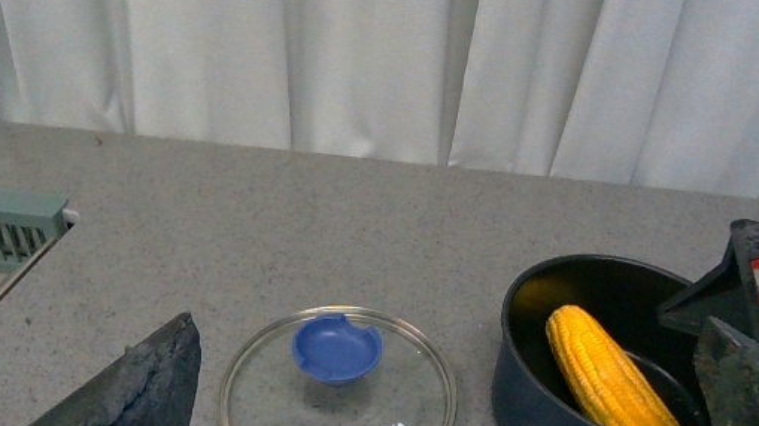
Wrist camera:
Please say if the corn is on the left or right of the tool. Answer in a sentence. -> Relative to the end effector, the corn falls on the right.
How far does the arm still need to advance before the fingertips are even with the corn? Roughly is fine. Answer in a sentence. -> Depth-wise, along the approach, the corn lies in front of the fingers by 19cm.
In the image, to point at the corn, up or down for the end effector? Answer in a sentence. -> Aiming the end effector at the corn requires, in the camera image, a move down.
